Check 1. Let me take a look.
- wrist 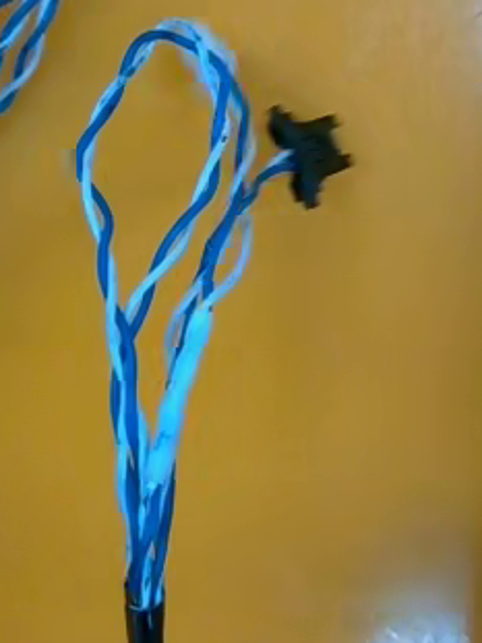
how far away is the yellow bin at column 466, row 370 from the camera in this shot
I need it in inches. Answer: 5.8 inches
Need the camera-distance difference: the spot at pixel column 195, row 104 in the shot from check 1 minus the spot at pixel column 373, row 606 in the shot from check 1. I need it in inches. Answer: -1.2 inches
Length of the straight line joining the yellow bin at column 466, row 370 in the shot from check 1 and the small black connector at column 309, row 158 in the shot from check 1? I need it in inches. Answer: 1.9 inches
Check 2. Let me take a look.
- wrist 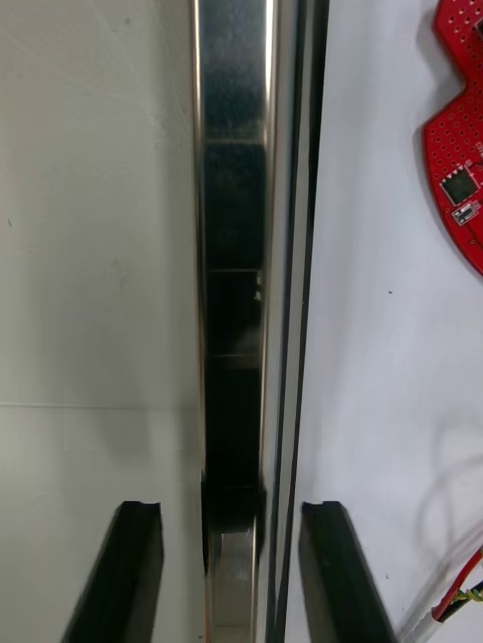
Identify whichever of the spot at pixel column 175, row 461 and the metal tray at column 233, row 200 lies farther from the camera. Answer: the spot at pixel column 175, row 461
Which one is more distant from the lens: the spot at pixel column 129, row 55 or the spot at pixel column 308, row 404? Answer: the spot at pixel column 308, row 404
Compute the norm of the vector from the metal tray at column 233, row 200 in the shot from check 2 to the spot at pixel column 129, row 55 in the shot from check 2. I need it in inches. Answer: 1.9 inches
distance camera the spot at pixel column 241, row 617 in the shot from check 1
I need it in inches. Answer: 6.2 inches
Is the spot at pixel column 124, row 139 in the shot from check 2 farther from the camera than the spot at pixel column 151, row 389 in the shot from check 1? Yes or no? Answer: no
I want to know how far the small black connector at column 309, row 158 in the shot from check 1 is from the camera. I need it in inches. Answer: 5.2 inches
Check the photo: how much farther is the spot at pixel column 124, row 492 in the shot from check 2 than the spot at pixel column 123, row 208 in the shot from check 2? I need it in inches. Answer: 1.1 inches
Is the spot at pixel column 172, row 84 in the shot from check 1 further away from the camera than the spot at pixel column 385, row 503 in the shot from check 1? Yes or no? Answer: no
